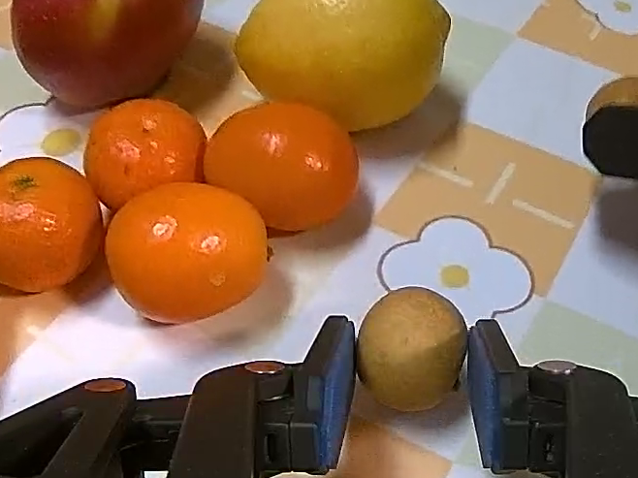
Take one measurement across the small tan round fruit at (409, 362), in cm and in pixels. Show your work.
Physical size ≈ 2.8 cm
Opposite edges: (402, 413), (420, 286)
Size in the image = √((420 − 402)² + (413 − 286)²) = 128 px
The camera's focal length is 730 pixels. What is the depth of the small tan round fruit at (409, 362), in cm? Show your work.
Distance from the camera = focal length × physical size ÷ size in the image = 730 × 2.8 ÷ 128 = 16.0 cm
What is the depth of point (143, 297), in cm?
16.8
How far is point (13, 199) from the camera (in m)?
0.171
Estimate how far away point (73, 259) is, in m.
0.176
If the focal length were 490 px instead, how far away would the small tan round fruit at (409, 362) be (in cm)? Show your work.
Distance from the camera = focal length × physical size ÷ size in the image = 490 × 2.8 ÷ 128 = 10.7 cm
